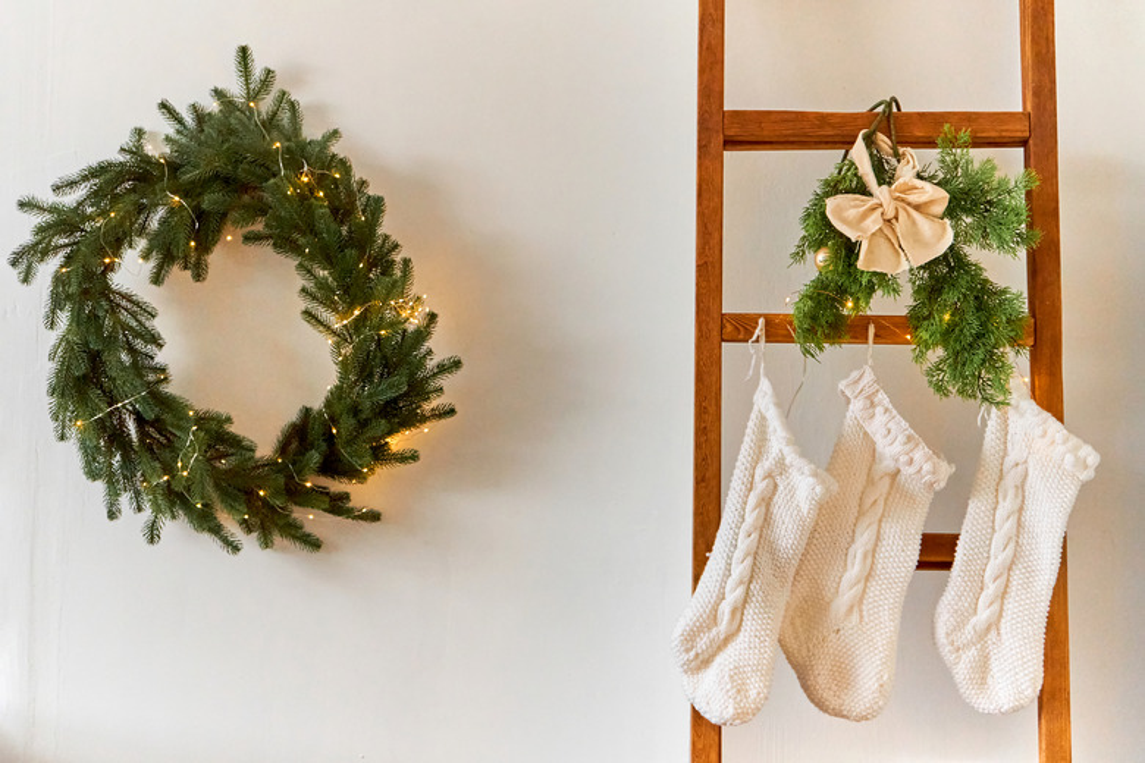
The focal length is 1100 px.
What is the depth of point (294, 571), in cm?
143.1
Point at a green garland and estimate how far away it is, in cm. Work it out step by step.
Location: (938, 286)
Edges: (815, 195), (1023, 336)
Span in pixels = √((1023 - 815)² + (336 - 195)²) = 251 px
Physical span ≈ 27.9 cm
Distance = focal length · physical span / span in pixels = 1100 · 27.9 / 251 = 122.3 cm
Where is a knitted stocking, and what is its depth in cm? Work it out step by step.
Location: (862, 556)
Edges: (833, 715), (868, 366)
Span in pixels = √((868 - 833)² + (715 - 366)²) = 351 px
Physical span ≈ 39.5 cm
Distance = focal length · physical span / span in pixels = 1100 · 39.5 / 351 = 123.8 cm
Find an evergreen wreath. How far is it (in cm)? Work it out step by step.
Location: (185, 231)
Edges: (168, 103), (286, 539)
Span in pixels = √((286 - 168)² + (539 - 103)²) = 452 px
Physical span ≈ 55.1 cm
Distance = focal length · physical span / span in pixels = 1100 · 55.1 / 452 = 134.1 cm
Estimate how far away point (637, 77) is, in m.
1.430
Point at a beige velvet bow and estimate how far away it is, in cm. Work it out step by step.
Location: (893, 214)
Edges: (855, 141), (919, 264)
Span in pixels = √((919 - 855)² + (264 - 141)²) = 139 px
Physical span ≈ 15.2 cm
Distance = focal length · physical span / span in pixels = 1100 · 15.2 / 139 = 120.3 cm
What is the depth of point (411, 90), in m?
1.444
